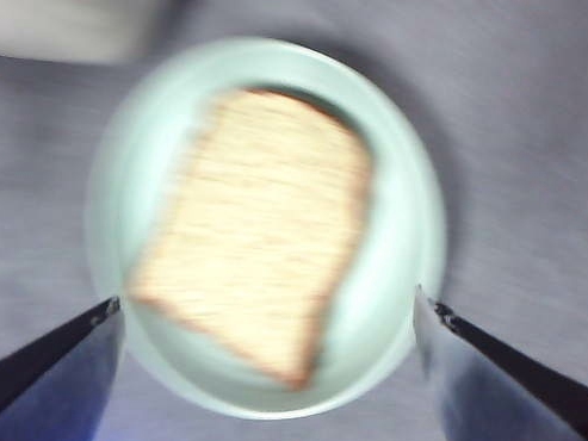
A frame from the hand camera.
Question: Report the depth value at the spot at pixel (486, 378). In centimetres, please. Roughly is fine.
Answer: 8

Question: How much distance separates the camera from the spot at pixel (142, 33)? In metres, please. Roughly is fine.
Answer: 0.30

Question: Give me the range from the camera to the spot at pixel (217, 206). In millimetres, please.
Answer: 300

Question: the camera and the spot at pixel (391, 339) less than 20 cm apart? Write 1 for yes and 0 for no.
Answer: 0

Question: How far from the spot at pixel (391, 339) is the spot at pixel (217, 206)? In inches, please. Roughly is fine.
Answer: 5

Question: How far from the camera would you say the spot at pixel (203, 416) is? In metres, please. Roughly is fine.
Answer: 0.32

